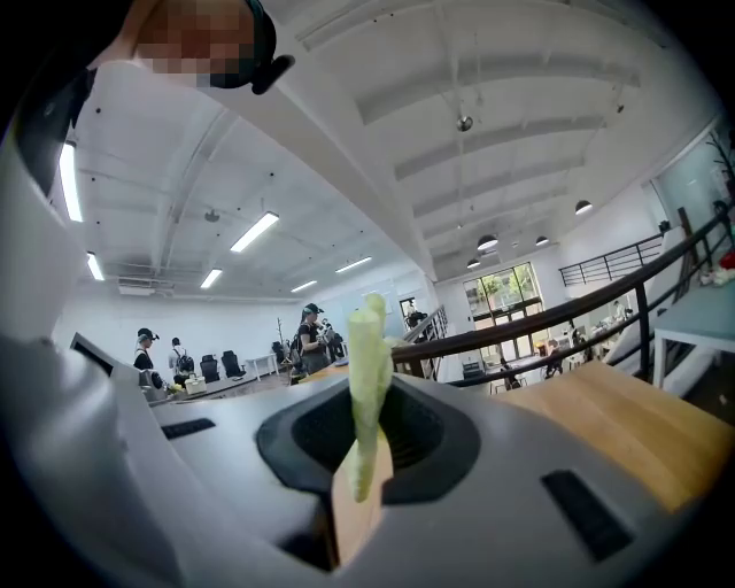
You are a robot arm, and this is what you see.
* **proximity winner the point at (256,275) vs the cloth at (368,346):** the cloth at (368,346)
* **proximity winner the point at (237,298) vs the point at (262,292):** the point at (237,298)
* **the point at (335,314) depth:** 18.7 feet
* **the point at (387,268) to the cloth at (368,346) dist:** 18.0 feet
